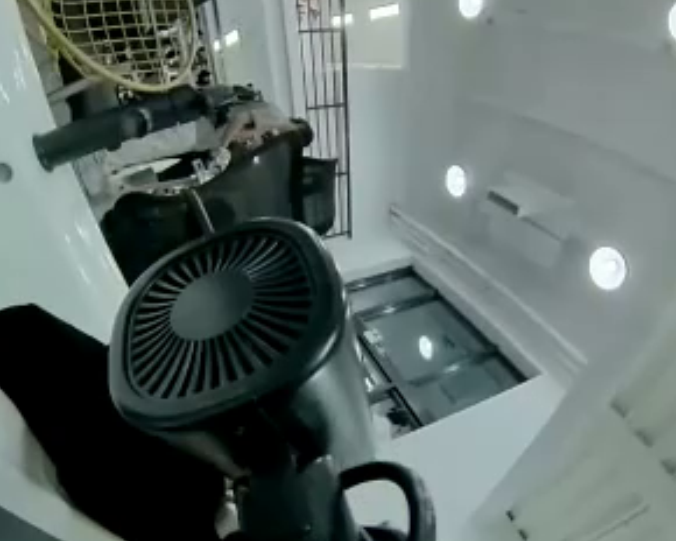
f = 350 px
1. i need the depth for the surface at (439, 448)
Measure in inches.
Its depth is about 142.4 inches.
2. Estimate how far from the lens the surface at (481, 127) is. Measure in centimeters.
The depth is 532.7 centimeters.
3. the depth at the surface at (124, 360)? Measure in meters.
Approximately 0.086 meters.
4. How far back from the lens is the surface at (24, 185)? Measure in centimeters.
It's roughly 29.9 centimeters from the lens.
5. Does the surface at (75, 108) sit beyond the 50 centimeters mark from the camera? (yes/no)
yes
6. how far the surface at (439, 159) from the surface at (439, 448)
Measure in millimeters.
4776 millimeters
